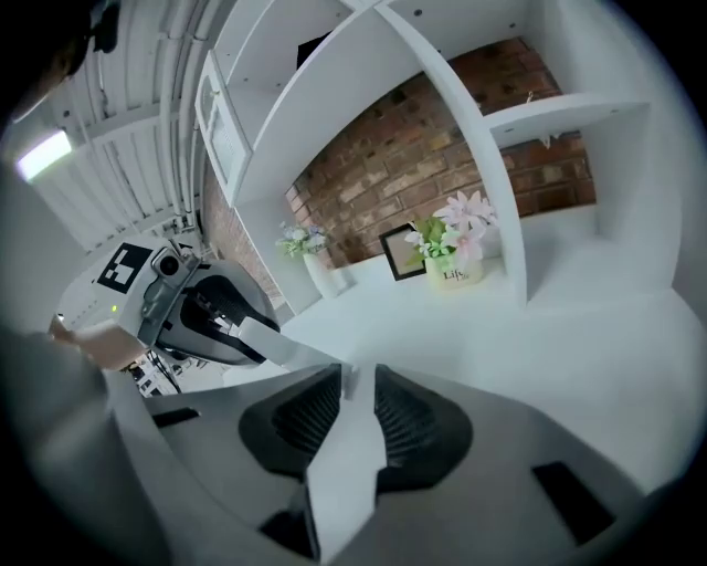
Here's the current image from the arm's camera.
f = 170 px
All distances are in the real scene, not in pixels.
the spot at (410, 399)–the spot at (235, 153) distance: 61 cm
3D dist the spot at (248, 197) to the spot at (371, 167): 46 cm
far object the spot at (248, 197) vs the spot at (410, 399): the spot at (248, 197)
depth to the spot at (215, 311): 14 cm
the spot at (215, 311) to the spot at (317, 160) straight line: 67 cm
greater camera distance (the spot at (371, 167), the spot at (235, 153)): the spot at (371, 167)
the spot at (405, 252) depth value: 46 cm
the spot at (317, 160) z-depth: 57 cm
